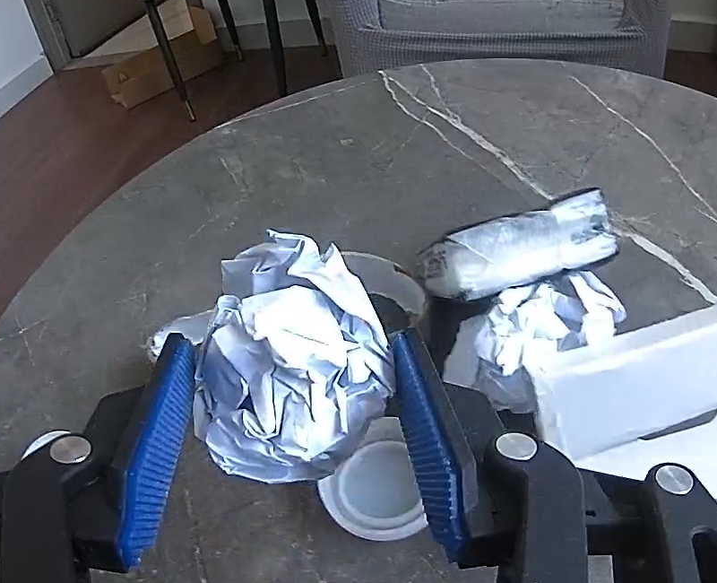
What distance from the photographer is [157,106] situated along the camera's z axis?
5.109ft

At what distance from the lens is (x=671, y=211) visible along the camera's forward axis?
9.08 inches

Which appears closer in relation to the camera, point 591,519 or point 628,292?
point 591,519

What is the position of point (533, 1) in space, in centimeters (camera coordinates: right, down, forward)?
(33.2, -50.3, 85.7)

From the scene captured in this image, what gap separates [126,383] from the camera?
0.209m

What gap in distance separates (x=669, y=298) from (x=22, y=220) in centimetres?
145.7

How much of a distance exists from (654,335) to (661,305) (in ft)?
0.293

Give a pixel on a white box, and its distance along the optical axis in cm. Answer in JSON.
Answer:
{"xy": [666, 383], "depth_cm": 11.6}

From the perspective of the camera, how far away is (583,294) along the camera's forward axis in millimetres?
148

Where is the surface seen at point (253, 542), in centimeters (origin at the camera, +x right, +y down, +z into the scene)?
(-3.1, 8.1, 16.1)

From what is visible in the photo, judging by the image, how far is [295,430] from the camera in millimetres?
113

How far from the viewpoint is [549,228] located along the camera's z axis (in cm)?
14.6

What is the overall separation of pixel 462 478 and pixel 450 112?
0.271 m

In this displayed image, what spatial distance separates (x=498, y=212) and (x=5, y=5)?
7.647 ft

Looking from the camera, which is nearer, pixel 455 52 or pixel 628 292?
pixel 628 292

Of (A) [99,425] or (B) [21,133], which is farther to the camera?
(B) [21,133]

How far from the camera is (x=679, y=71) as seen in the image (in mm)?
1270

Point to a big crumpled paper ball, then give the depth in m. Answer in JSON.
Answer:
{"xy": [293, 365], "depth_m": 0.111}

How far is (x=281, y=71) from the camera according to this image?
50.49 inches

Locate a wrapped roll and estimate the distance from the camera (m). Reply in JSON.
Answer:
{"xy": [516, 248], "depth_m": 0.147}
